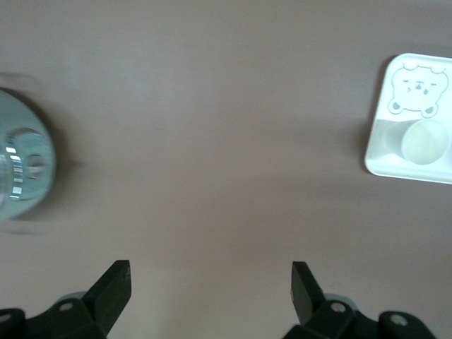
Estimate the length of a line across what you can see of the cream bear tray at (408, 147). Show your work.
Real size: about 22.4 cm
Opposite edges: (407, 178), (421, 55)
Apparent size = sqrt((421 - 407)^2 + (178 - 55)^2) = 124 px
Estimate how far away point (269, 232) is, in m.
0.567
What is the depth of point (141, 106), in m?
0.512
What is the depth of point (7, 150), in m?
0.412
